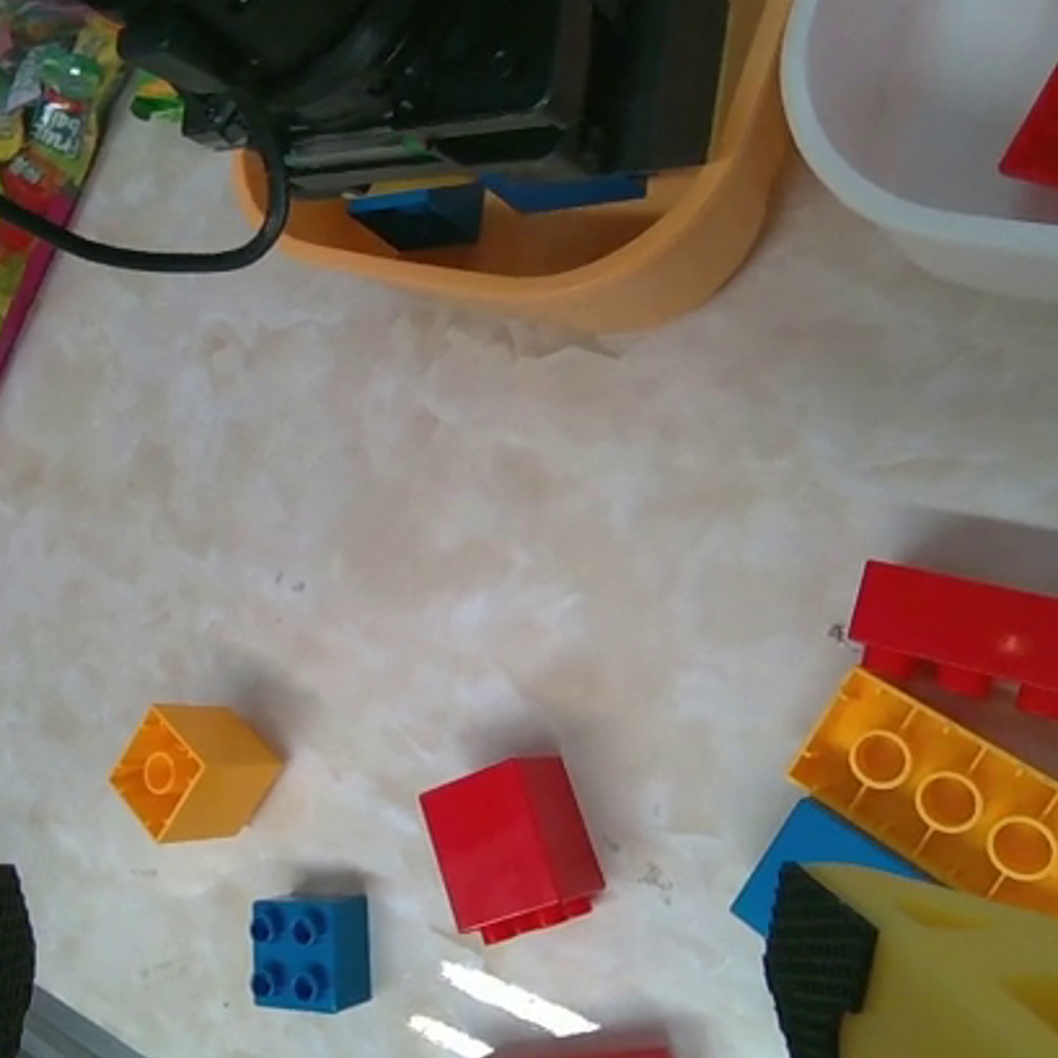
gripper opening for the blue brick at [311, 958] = 3.6 cm
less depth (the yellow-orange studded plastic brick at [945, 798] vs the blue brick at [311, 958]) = the yellow-orange studded plastic brick
